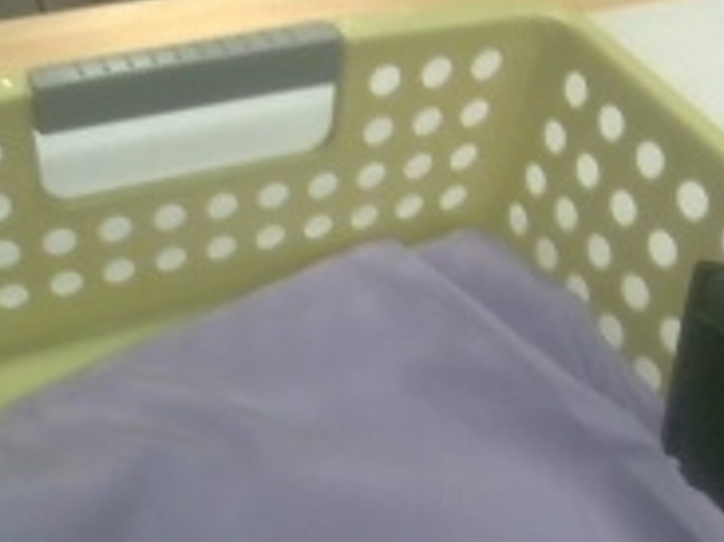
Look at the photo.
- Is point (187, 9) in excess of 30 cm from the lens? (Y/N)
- Y
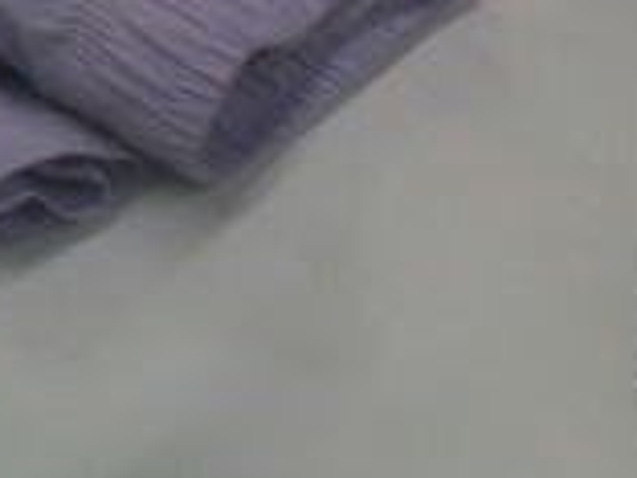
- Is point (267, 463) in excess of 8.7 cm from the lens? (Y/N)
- Y
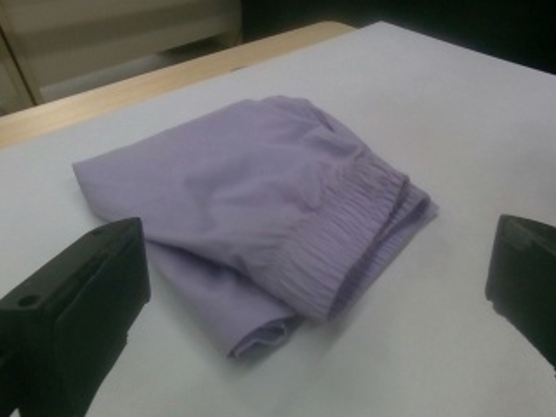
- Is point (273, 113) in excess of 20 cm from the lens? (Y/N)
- Y
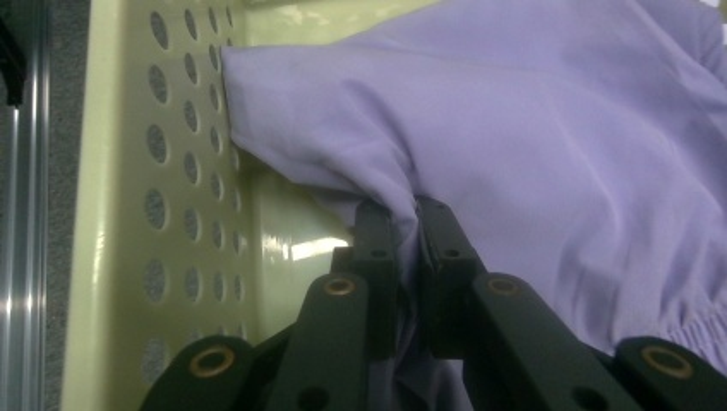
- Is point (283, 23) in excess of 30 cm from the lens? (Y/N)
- N
